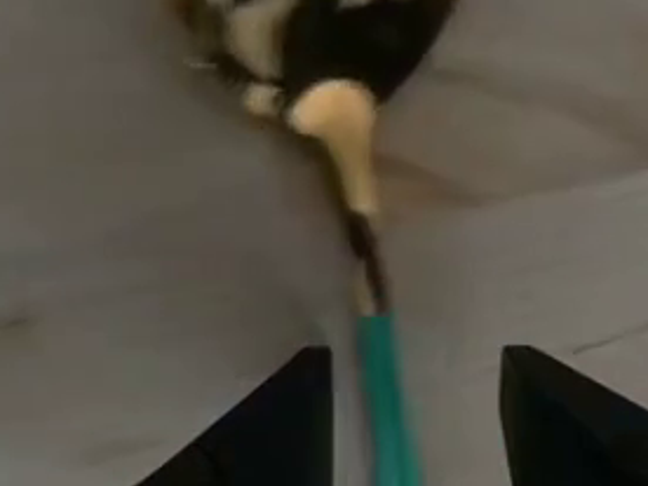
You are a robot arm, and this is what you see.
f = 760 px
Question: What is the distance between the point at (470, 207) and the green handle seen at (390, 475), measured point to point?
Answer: ~4.5 cm

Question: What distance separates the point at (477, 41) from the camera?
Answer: ~9.6 cm

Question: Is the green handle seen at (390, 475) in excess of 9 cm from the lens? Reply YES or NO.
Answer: YES

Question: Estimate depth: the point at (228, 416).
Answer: ~8.1 cm

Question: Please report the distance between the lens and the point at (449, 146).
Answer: ~10.1 cm

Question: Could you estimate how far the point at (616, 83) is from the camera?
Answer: ~10.4 cm

